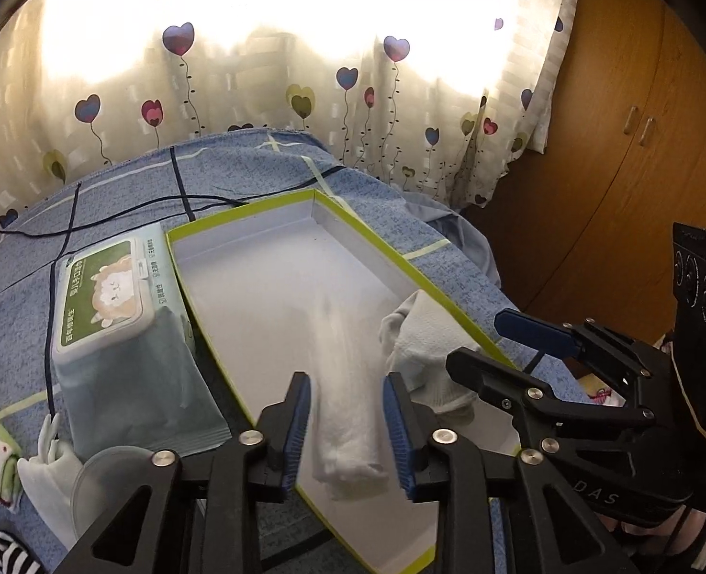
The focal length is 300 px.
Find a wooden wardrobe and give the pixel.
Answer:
[633,129]

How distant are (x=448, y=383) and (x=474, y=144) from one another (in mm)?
850

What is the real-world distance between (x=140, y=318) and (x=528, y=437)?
17.1cm

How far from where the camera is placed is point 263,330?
19.7cm

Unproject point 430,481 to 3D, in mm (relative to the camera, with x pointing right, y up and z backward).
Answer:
(21, -50, -62)

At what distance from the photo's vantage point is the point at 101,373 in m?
0.09

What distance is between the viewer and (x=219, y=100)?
15.31 inches

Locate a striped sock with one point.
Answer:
(7, 565)

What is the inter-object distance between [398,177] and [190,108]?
1.807ft

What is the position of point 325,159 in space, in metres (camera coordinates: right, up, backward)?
(-0.040, 0.193, -0.413)

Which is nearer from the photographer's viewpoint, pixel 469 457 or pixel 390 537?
pixel 469 457

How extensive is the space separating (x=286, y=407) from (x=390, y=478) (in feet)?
0.32

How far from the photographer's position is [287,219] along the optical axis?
27.9cm

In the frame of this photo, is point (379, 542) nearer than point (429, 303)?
Yes

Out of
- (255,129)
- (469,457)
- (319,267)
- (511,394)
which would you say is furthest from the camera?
(255,129)

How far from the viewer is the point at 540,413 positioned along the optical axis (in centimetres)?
8.8

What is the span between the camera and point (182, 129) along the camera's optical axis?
402mm

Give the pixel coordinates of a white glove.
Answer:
(49,458)

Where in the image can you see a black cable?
[120, 210]

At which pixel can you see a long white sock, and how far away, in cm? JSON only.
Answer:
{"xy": [346, 406], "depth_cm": 14.7}

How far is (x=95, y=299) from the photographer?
11.0cm

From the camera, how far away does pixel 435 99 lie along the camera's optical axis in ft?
1.88
